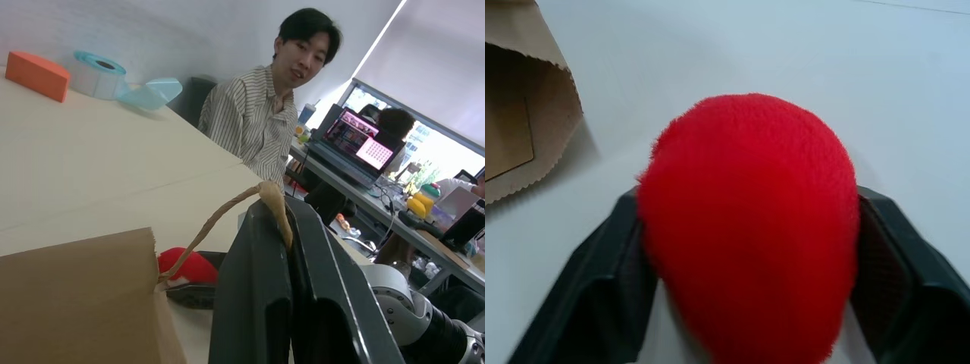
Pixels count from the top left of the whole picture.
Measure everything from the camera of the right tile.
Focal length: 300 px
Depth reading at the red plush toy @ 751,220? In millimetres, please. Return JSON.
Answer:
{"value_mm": 60}
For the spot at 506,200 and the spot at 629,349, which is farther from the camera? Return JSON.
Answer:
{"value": "spot at 506,200"}
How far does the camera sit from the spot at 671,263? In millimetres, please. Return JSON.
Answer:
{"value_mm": 65}
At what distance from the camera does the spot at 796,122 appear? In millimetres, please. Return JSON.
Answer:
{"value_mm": 72}
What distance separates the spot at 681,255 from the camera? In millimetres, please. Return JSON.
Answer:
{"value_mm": 64}
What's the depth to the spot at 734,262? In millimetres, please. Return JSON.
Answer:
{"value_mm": 60}
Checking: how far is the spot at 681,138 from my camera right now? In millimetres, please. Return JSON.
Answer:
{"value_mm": 73}
